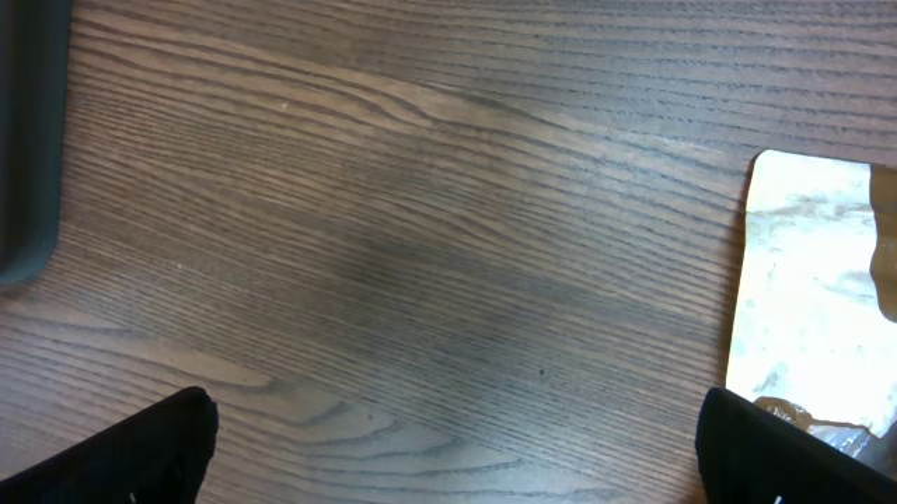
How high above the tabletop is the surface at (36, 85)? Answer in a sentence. It's 0.019 m up.
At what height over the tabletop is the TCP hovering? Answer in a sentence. The drop is 0.125 m.
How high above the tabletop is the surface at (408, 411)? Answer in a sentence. It's 0.000 m up.
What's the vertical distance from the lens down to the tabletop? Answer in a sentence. The camera is at 0.214 m.
